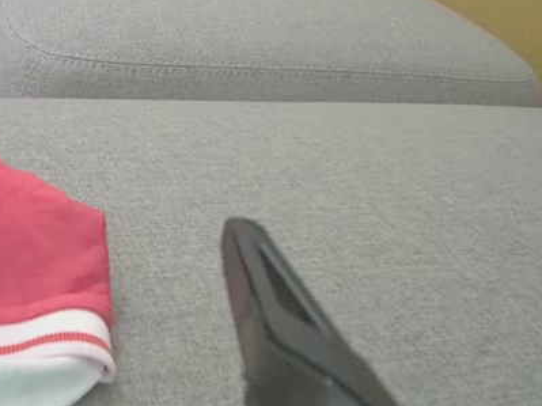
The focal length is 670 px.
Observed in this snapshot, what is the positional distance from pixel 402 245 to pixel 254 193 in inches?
2.29

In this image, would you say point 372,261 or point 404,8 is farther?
point 404,8

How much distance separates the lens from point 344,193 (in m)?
0.299

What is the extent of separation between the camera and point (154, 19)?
55.0 centimetres

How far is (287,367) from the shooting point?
0.081 metres

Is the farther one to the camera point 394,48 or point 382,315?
point 394,48

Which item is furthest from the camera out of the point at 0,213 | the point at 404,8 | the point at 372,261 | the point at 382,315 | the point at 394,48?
the point at 404,8

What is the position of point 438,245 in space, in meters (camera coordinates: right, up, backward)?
(0.061, -0.016, -0.277)

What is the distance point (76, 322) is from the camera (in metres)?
0.170

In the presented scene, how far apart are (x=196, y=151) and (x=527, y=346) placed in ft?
0.491

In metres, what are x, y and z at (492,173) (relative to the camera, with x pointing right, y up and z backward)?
(0.103, 0.015, -0.358)

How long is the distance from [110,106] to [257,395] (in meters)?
0.280

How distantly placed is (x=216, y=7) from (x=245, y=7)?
2.9 cm

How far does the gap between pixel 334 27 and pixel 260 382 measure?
577 millimetres

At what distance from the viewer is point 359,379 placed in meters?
0.078

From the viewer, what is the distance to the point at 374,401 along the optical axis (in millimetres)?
76

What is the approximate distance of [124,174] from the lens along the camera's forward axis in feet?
0.879

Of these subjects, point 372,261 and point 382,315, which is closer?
point 382,315

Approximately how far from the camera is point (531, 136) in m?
0.431

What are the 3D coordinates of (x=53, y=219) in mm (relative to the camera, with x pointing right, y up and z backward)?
(-63, -5, -188)

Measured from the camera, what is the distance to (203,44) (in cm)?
55.2

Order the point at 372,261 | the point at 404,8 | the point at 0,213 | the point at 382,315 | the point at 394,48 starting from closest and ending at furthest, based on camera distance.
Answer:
the point at 0,213 < the point at 382,315 < the point at 372,261 < the point at 394,48 < the point at 404,8

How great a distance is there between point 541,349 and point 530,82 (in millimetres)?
543
